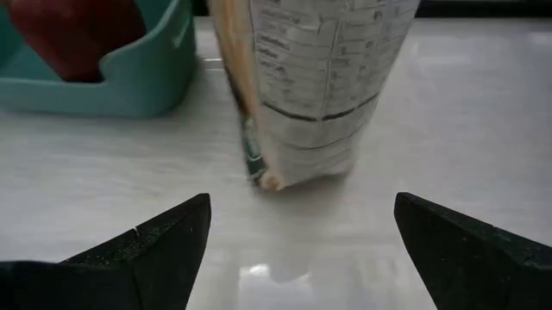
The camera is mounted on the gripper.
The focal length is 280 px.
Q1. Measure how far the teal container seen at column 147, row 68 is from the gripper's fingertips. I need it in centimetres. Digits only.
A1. 11.3

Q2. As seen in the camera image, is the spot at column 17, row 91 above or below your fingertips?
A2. above

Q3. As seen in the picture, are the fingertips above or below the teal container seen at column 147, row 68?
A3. below

